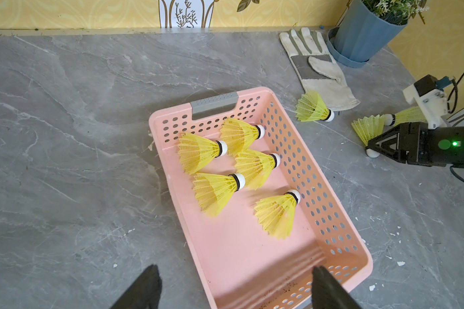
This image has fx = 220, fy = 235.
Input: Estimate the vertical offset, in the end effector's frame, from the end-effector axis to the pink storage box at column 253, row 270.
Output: Down: 0.206 metres.
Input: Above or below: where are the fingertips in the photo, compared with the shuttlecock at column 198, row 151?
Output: Below.
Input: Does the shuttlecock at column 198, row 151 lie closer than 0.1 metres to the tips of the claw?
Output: No.
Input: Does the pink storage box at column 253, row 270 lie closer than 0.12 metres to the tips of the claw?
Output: No.
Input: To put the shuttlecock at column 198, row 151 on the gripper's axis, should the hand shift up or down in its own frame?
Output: Down.
